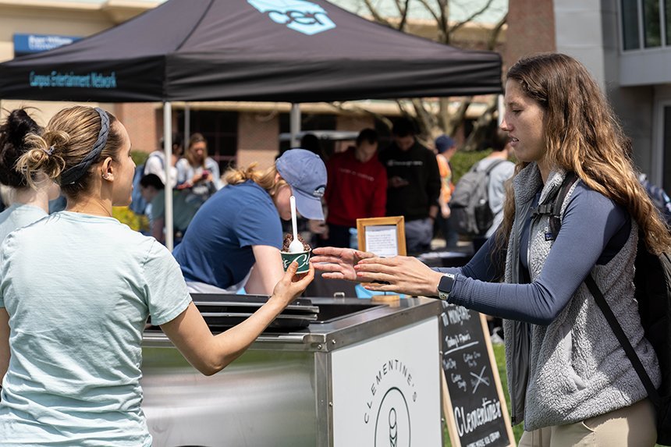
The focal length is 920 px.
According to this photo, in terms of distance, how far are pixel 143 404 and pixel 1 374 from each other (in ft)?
3.38

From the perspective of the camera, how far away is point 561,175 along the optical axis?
252 cm

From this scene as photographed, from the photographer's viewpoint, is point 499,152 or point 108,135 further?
point 499,152

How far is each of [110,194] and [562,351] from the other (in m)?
1.28

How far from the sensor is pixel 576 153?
249cm

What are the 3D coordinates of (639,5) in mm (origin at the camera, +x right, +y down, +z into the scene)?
(5773, -4150, 17547)

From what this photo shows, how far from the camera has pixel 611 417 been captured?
99.6 inches

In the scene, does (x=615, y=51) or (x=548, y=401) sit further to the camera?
(x=615, y=51)

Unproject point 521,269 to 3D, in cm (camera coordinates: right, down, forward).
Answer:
(53, 13, 265)

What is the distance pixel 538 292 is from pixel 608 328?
0.25 m

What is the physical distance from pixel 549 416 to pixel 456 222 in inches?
263

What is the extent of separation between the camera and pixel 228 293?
11.7ft

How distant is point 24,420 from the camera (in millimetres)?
2217

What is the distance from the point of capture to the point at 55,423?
7.17 ft

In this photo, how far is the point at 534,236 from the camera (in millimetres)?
2584

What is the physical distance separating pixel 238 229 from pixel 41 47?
2542 cm

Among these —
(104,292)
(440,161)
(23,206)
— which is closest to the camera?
(104,292)

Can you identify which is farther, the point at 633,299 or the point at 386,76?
the point at 386,76

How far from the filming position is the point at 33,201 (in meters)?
3.87

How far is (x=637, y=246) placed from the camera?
2531 millimetres

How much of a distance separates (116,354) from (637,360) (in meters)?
1.38

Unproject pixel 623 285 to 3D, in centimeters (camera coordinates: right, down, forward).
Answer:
(79, 17, 253)

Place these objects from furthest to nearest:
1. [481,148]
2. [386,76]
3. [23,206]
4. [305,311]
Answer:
[481,148]
[386,76]
[23,206]
[305,311]
